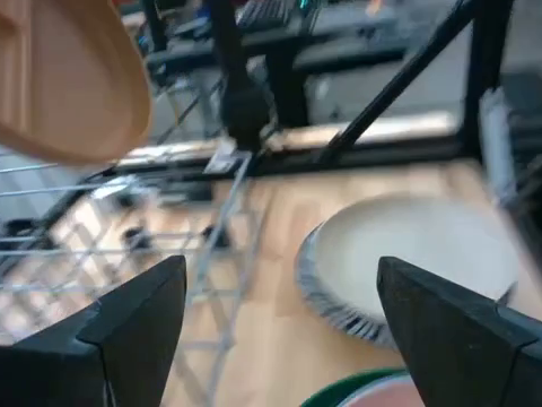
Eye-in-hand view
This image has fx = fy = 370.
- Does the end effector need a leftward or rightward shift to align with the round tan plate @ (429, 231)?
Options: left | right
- right
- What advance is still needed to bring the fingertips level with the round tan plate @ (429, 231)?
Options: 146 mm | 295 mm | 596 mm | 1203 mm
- 295 mm
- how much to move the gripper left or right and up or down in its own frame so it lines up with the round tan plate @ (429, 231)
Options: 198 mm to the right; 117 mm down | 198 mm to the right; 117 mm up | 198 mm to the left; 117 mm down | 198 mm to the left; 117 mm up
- 198 mm to the right; 117 mm down
